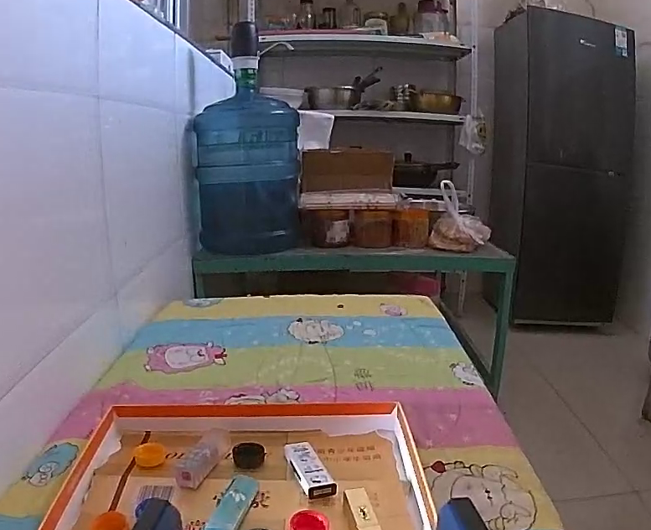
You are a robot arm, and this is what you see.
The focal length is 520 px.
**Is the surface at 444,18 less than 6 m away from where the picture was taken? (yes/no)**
yes

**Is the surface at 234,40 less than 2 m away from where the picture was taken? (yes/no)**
yes

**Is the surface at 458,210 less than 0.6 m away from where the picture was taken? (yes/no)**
no

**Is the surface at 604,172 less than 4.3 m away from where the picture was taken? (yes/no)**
yes

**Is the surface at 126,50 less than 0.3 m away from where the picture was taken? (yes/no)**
no

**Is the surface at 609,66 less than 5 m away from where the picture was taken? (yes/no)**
yes

